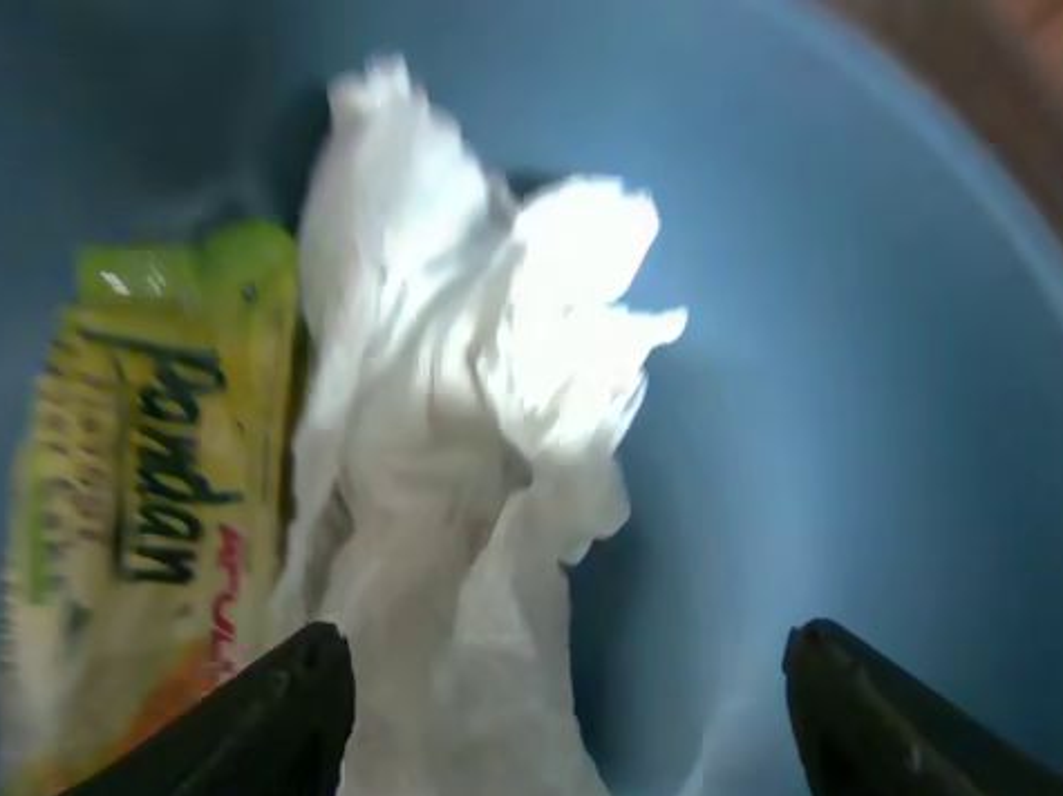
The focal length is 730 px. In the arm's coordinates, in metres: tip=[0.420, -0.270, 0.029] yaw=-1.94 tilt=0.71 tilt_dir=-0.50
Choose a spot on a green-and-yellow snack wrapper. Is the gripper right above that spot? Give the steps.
Green-and-yellow snack wrapper: at (137, 537)
Where the gripper would land: (545, 650)
Error right in the image ≈ -0.058 m
Error up in the image ≈ 0.015 m
Image right, in the arm's axes = (cos(yaw), sin(yaw)) = (cos(-1.94), sin(-1.94)) = (-0.361, -0.933)
Image up, in the arm's axes = (-sin(yaw), cos(yaw)) = (0.933, -0.361)
Move = error right × image right + error up × image up = -0.058 × (-0.361, -0.933) + 0.015 × (0.933, -0.361) = (0.035, 0.049) m
New position = tip + move = (0.420, -0.270) + (0.035, 0.049) = (0.455, -0.221) m
Distance to move = √(0.035² + 0.049²) = 0.060 m
Lined up (within 0.02 m)? 0.060 ≥ 0.02, so no
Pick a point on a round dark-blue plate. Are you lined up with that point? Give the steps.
Round dark-blue plate: at (918, 383)
Where the gripper would land: (545, 650)
Error right in the image ≈ 0.053 m
Error up in the image ≈ 0.039 m
Image right, in the arm's axes = (cos(yaw), sin(yaw)) = (cos(-1.94), sin(-1.94)) = (-0.361, -0.933)
Image up, in the arm's axes = (-sin(yaw), cos(yaw)) = (0.933, -0.361)
Move = error right × image right + error up × image up = 0.053 × (-0.361, -0.933) + 0.039 × (0.933, -0.361) = (0.017, -0.064) m
New position = tip + move = (0.420, -0.270) + (0.017, -0.064) = (0.437, -0.334) m
Distance to move = √(0.017² + (-0.064)²) = 0.066 m
Lined up (within 0.02 m)? 0.066 ≥ 0.02, so no
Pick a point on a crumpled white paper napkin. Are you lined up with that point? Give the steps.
Crumpled white paper napkin: at (471, 425)
Where the gripper would land: (545, 650)
Error right in the image ≈ -0.013 m
Error up in the image ≈ 0.034 m
Image right, in the arm's axes = (cos(yaw), sin(yaw)) = (cos(-1.94), sin(-1.94)) = (-0.361, -0.933)
Image up, in the arm's axes = (-sin(yaw), cos(yaw)) = (0.933, -0.361)
Move = error right × image right + error up × image up = -0.013 × (-0.361, -0.933) + 0.034 × (0.933, -0.361) = (0.036, 0.000) m
New position = tip + move = (0.420, -0.270) + (0.036, 0.000) = (0.456, -0.270) m
Distance to move = √(0.036² + 0.000²) = 0.036 m
Lined up (within 0.02 m)? 0.036 ≥ 0.02, so no
